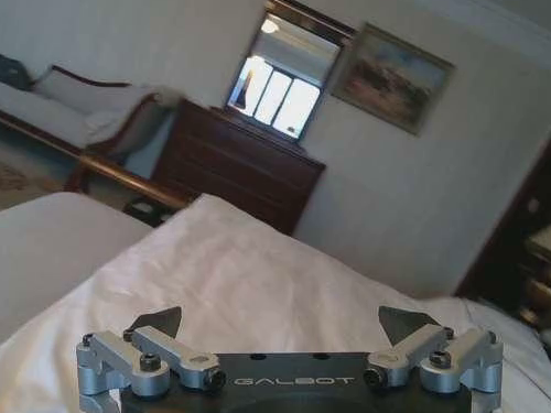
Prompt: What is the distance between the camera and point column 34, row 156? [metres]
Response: 3.10 m.

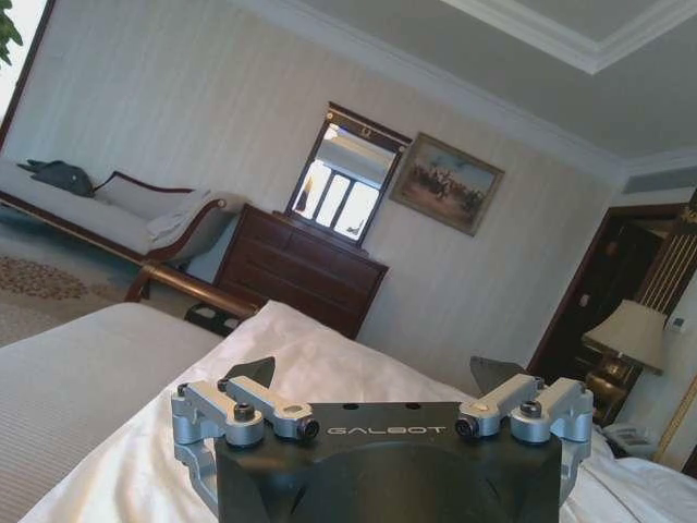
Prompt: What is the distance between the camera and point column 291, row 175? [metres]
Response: 3.57 m.

